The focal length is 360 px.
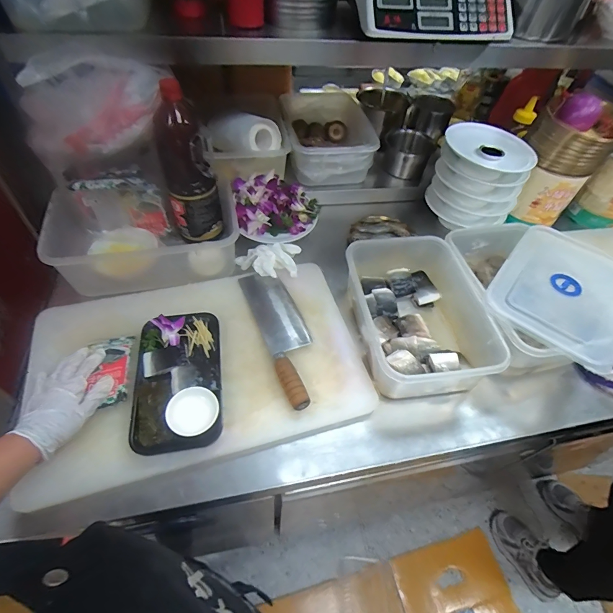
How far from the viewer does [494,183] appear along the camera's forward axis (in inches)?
32.44

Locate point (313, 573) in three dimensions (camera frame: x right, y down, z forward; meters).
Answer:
(0.020, 0.802, 1.092)

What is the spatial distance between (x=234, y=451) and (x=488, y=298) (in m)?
0.484

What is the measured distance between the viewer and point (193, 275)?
2.377 ft

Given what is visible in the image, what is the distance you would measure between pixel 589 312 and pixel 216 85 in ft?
2.833

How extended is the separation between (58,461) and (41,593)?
35.5cm

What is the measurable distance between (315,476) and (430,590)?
899 mm

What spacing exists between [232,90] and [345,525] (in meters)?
1.290

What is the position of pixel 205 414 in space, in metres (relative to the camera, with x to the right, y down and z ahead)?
(-0.146, 0.156, 0.525)

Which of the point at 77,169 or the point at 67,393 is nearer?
the point at 67,393

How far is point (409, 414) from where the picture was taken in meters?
0.634

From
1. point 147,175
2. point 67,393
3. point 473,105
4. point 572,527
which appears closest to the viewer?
point 67,393

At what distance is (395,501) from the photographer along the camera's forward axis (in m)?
1.206

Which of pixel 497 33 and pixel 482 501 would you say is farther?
pixel 482 501

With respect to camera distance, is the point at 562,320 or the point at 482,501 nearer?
the point at 562,320

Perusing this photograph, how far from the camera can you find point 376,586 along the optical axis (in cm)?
109.4

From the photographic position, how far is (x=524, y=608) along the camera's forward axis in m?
1.103

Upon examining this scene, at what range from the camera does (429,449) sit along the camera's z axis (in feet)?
1.893

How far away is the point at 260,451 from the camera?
0.553 metres

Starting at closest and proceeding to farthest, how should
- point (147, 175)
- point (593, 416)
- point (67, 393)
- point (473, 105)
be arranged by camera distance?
1. point (67, 393)
2. point (593, 416)
3. point (147, 175)
4. point (473, 105)

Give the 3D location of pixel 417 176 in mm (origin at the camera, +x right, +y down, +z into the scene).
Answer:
(297, -349, 975)

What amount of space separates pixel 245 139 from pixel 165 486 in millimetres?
656

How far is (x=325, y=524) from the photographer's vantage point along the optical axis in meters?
1.164
